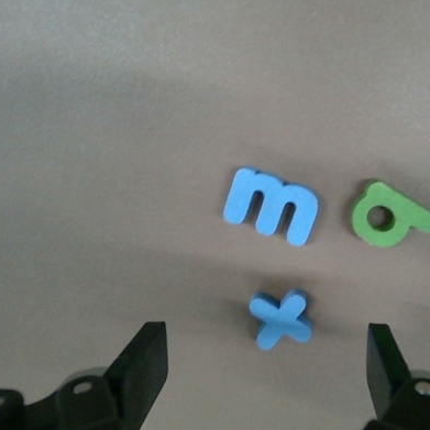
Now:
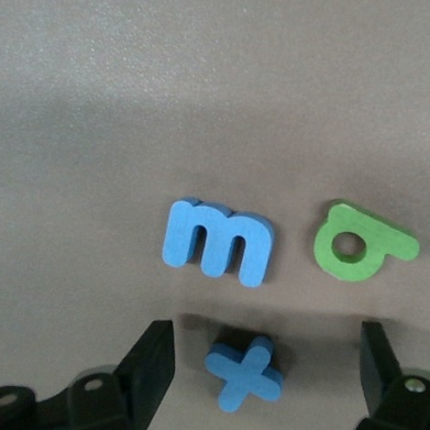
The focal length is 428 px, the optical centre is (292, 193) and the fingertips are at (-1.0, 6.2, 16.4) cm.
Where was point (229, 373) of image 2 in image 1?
[269, 317]
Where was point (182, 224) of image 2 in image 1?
[243, 189]
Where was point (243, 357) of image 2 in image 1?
[282, 304]
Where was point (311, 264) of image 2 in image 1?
[347, 230]
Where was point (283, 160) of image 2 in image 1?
[332, 142]
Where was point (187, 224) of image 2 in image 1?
[248, 189]
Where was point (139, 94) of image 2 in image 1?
[214, 74]
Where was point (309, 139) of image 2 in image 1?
[356, 126]
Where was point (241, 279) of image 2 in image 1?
[288, 239]
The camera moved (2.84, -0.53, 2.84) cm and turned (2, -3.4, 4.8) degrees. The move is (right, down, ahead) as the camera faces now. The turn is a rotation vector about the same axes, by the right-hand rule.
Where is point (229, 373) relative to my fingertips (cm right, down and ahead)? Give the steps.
In image 1: (269, 317)
Lens distortion: small
Without the rotation = (269, 317) rotated by (-2, 3.4, -4.8) degrees = (305, 334)
Disparity in x = 305 - 229 = 76 px
Pixels from centre = 305 - 292 = 13 px
Depth = (focal length * move right - pixels from centre * move ahead) / disparity = (428 * 2.84 - 13 * 2.84) / 76 = (1215.52 - 36.92) / 76 = 1178.6 / 76 = 15.5 cm
Right of the camera = (x - centre x) * depth / focal length = (229 - 292) * 15.5 / 428 = -2.3 cm
Down from the camera = (y - centre y) * depth / focal length = (373 - 193) * 15.5 / 428 = 6.5 cm
Offset = (right, down, depth) - fingertips = (-2.3, 6.5, 15.5) - (-1.0, 6.2, 16.4) = (-1.3, 0.3, -0.9) cm
Between the fingers? yes
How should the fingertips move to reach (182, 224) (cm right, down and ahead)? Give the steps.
In image 1: (243, 189)
Lens distortion: small
Without the rotation = (243, 189) rotated by (-2, 3.4, -4.8) degrees = (269, 207)
Disparity in x = 269 - 182 = 87 px
Pixels from centre = 269 - 292 = -23 px
Depth = (focal length * move right - pixels from centre * move ahead) / disparity = (428 * 2.84 - (-23) * 2.84) / 87 = (1215.52 - (-65.32)) / 87 = 1280.84 / 87 = 14.7 cm
Right of the camera = (x - centre x) * depth / focal length = (182 - 292) * 14.7 / 428 = -3.8 cm
Down from the camera = (y - centre y) * depth / focal length = (224 - 193) * 14.7 / 428 = 1.1 cm
Offset = (right, down, depth) - fingertips = (-3.8, 1.1, 14.7) - (-1.0, 6.2, 16.4) = (-2.8, -5.1, -1.7) cm
Between the fingers? no
